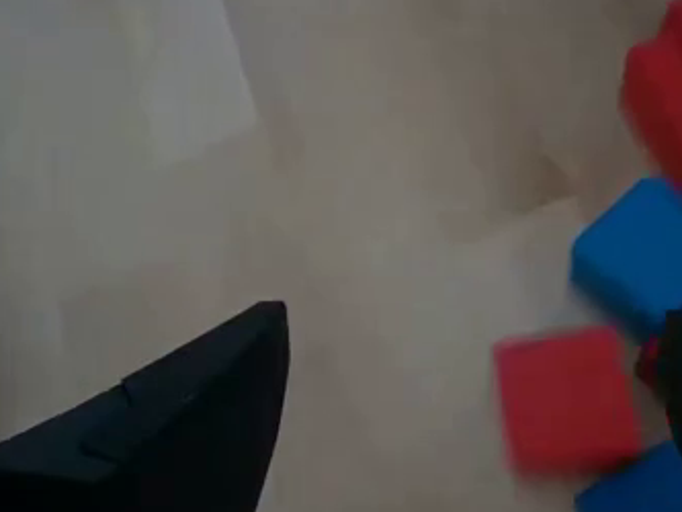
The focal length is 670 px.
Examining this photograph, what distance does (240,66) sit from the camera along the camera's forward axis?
0.261 metres

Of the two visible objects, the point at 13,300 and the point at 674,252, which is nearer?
the point at 674,252

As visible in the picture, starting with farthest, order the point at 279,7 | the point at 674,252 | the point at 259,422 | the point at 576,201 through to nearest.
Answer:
1. the point at 279,7
2. the point at 576,201
3. the point at 674,252
4. the point at 259,422

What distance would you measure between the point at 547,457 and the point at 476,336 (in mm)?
51

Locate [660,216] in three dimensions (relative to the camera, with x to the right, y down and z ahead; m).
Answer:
(0.082, -0.010, 0.163)

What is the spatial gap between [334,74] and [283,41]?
2.9 centimetres

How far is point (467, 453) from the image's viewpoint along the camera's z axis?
182 millimetres

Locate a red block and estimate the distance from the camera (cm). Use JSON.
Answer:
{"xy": [570, 394], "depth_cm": 15.2}

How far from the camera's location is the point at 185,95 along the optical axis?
0.263 meters

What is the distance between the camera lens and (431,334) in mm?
198

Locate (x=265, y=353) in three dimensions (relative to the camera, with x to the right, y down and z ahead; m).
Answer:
(-0.010, 0.014, 0.096)

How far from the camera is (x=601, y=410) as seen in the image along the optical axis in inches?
5.85

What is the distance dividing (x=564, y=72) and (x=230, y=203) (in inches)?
4.91

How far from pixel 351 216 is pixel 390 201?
1.4 centimetres

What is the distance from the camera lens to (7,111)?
286mm

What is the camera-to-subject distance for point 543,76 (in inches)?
8.76

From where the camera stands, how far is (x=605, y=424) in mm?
147

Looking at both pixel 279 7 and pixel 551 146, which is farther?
pixel 279 7
